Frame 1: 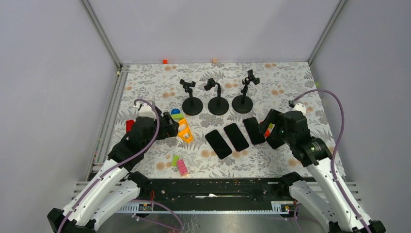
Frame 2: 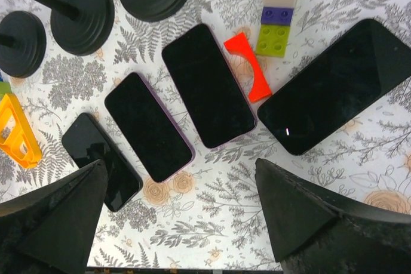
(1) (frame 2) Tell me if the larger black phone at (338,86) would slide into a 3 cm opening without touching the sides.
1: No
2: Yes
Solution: 1
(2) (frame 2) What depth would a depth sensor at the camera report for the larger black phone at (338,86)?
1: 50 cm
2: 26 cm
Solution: 2
